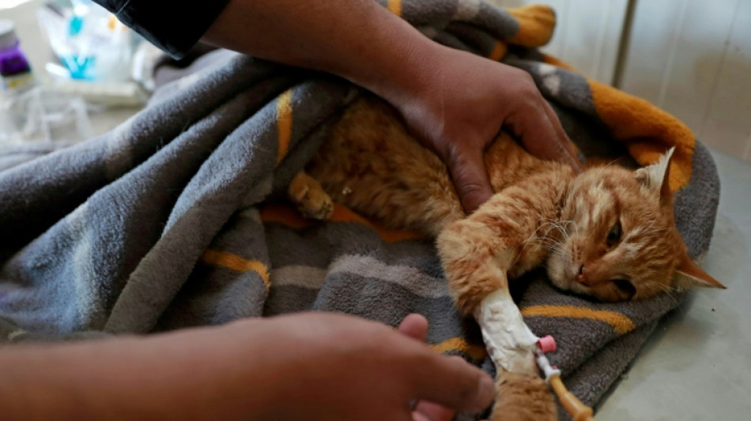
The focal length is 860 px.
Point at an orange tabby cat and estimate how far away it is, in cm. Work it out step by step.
Position in the image: (507, 229)
Edges: (311, 163), (719, 286)
Apparent size = sqrt((719 - 311)**2 + (286 - 163)**2) = 426 px
True size ~ 27.0 cm
Depth = focal length * true size / apparent size = 860 * 27.0 / 426 = 54.5 cm
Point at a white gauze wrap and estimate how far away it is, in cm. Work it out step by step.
Position in the image: (506, 333)
Edges: (488, 295), (526, 373)
Apparent size = sqrt((526 - 488)**2 + (373 - 295)**2) = 87 px
True size ~ 4.8 cm
Depth = focal length * true size / apparent size = 860 * 4.8 / 87 = 47.4 cm
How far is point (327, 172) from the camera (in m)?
0.610
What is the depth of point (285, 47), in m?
0.556
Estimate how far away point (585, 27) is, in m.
0.738
